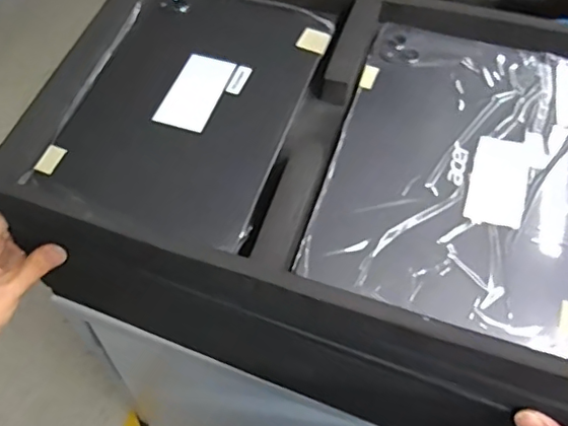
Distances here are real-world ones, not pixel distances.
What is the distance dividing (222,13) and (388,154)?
20.6 cm

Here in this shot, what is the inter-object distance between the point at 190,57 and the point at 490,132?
241mm

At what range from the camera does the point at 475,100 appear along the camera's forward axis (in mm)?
471

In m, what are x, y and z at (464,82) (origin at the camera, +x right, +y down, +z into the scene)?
(0.136, -0.101, 0.481)

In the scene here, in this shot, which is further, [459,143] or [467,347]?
[459,143]

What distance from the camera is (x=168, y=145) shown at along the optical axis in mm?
433

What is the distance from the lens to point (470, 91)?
0.477m

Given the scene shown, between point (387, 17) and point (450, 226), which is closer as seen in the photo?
point (450, 226)

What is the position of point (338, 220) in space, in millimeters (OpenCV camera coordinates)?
(34, 6, 401)

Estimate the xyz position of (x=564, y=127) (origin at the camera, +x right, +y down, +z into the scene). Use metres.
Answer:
(0.200, -0.061, 0.459)

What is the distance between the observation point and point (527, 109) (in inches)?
18.43

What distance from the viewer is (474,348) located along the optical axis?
0.344 meters

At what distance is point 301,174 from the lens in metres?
0.403

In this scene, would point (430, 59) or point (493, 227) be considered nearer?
point (493, 227)

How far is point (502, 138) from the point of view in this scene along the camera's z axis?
44.8 centimetres

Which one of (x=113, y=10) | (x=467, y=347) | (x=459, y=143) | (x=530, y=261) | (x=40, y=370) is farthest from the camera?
(x=40, y=370)

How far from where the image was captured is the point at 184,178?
1.364 feet

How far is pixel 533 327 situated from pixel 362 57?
0.243 metres

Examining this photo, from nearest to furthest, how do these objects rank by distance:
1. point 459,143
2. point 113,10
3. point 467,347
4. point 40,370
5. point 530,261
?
point 467,347, point 530,261, point 459,143, point 113,10, point 40,370

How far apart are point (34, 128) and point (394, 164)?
0.270m

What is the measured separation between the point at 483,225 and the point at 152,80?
0.272 m

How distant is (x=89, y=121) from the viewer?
1.455 ft

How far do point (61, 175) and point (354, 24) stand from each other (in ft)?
0.885
